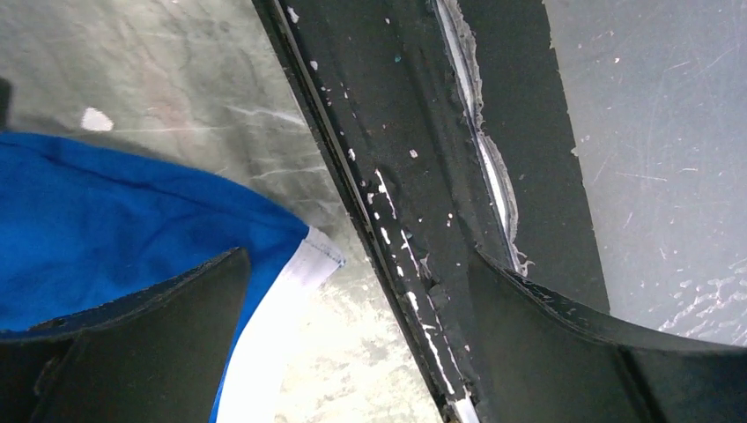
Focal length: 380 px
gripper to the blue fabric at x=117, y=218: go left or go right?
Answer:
left
